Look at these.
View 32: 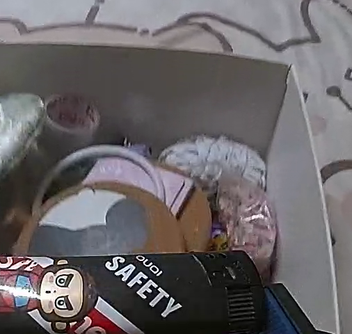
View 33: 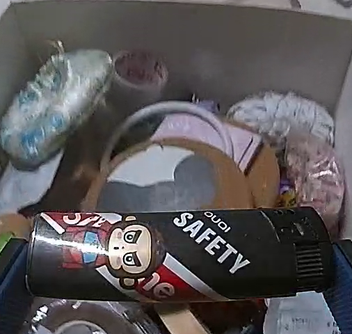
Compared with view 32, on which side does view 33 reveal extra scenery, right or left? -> left
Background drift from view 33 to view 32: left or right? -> left
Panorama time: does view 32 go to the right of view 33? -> yes
